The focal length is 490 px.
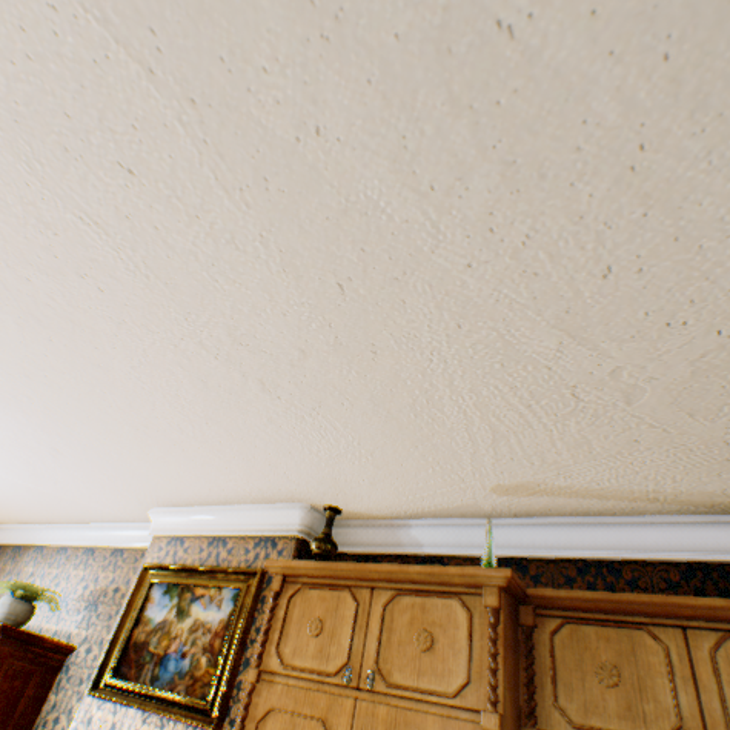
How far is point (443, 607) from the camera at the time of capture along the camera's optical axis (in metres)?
2.50

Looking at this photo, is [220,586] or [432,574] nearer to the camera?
[432,574]

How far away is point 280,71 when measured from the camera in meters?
1.36

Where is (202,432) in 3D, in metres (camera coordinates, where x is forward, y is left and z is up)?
(3.30, 1.11, -0.45)

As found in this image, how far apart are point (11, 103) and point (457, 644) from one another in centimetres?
283

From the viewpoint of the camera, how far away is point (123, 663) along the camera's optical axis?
156 inches

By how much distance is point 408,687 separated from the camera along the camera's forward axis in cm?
234

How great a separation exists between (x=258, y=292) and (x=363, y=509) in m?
2.26

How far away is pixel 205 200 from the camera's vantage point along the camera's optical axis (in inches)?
69.5

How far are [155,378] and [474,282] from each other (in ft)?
6.42

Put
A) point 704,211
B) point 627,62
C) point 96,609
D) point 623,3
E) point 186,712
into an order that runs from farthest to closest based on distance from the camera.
point 96,609 → point 186,712 → point 704,211 → point 627,62 → point 623,3

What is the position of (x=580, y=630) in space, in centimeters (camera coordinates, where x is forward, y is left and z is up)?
(241, -99, -122)

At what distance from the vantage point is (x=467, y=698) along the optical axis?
222cm

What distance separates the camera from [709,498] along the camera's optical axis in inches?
110

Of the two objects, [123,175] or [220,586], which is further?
[220,586]

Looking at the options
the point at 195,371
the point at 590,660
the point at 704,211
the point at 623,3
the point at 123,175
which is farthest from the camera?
the point at 195,371

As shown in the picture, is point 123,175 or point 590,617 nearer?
point 123,175

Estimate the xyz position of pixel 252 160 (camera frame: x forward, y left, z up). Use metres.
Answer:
(1.60, 0.38, 0.69)

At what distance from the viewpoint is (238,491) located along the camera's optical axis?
4012 mm

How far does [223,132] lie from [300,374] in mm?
1293

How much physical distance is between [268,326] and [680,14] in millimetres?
1767

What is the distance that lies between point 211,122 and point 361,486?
2604mm

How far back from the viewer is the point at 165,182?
5.67 feet
